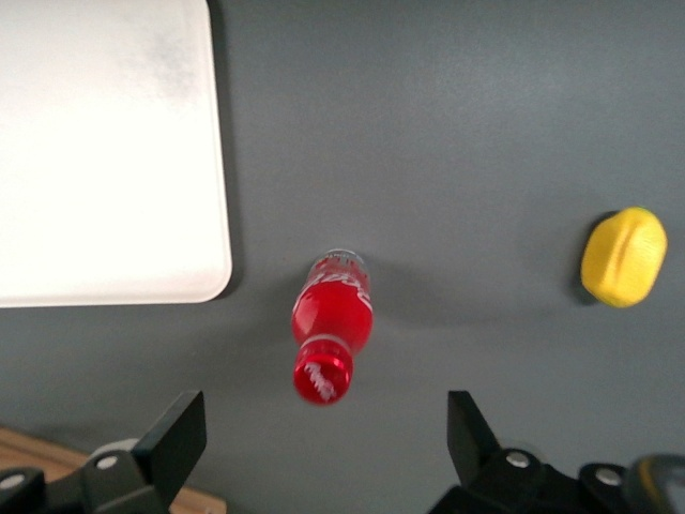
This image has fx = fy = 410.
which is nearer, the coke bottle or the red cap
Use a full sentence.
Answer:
In the comparison between the coke bottle and the red cap, the closer to the camera is the red cap.
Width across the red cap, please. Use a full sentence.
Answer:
The red cap is approximately 0.027 m in width.
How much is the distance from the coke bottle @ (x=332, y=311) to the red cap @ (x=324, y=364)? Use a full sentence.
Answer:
The vector from the coke bottle @ (x=332, y=311) to the red cap @ (x=324, y=364) has a length of 0.050 m.
